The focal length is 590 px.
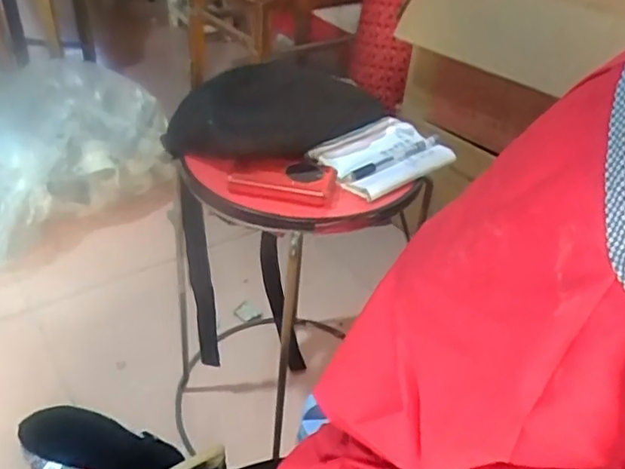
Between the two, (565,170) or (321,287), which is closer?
(565,170)

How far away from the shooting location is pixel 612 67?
28.2 centimetres

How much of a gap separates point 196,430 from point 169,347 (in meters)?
0.26

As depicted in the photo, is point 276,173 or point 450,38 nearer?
point 276,173

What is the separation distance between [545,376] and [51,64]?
4.674ft

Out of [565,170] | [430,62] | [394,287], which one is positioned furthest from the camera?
[430,62]

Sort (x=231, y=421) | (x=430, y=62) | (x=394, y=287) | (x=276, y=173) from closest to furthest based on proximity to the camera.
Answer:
(x=394, y=287), (x=276, y=173), (x=231, y=421), (x=430, y=62)

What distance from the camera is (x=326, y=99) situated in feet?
2.44

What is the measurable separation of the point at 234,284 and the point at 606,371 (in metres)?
1.00

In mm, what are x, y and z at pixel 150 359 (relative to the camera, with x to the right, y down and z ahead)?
(-349, 269, 1262)

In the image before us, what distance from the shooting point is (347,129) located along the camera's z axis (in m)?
0.72

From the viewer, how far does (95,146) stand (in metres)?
1.39

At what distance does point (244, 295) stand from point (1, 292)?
48.0 centimetres

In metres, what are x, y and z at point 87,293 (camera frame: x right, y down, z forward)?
(-0.465, 0.122, 1.209)

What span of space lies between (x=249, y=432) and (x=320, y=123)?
64.6 centimetres

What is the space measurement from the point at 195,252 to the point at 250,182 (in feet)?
0.84

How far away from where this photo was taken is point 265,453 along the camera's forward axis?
114.6 cm

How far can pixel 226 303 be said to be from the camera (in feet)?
3.89

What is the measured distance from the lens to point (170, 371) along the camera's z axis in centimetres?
128.1

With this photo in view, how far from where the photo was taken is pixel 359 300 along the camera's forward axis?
132.4 cm

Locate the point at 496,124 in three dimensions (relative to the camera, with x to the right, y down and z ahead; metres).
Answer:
(0.351, -0.211, 1.119)

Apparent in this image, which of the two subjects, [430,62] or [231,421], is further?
[430,62]

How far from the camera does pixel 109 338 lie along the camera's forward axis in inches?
48.45
